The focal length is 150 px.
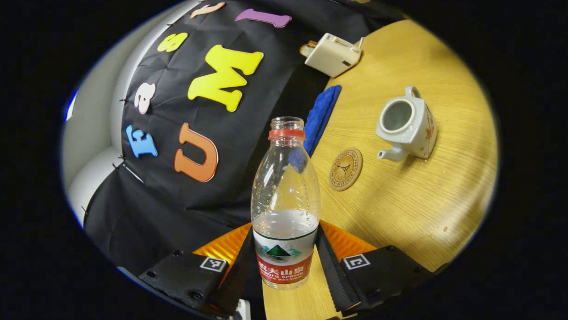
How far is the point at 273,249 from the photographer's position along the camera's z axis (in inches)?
3.47

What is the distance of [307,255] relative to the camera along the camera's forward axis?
0.09m

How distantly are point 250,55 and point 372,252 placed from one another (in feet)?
2.43

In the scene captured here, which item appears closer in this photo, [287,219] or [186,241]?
[287,219]

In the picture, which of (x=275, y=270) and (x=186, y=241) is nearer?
(x=275, y=270)

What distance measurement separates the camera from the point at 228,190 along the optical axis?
66.7cm

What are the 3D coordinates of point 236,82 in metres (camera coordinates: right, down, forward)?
(-0.202, -0.370, 0.511)

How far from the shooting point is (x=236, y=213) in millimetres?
734

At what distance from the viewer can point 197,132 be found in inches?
23.21

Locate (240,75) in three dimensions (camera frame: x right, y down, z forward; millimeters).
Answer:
(-184, -406, 500)

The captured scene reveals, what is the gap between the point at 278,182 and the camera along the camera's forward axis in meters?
0.10

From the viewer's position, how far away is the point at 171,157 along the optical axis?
2.077ft

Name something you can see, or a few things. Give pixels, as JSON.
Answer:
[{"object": "small round coaster", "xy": [345, 169]}, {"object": "wooden table", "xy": [406, 210]}, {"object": "uncapped water bottle", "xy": [285, 196]}, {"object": "lidless teapot", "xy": [407, 123]}]

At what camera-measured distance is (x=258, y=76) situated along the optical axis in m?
0.51

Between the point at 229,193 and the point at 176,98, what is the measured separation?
0.64 metres

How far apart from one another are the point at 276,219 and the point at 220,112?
61.1cm

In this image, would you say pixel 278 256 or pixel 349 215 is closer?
pixel 278 256

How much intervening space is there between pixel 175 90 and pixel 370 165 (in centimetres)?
86.3
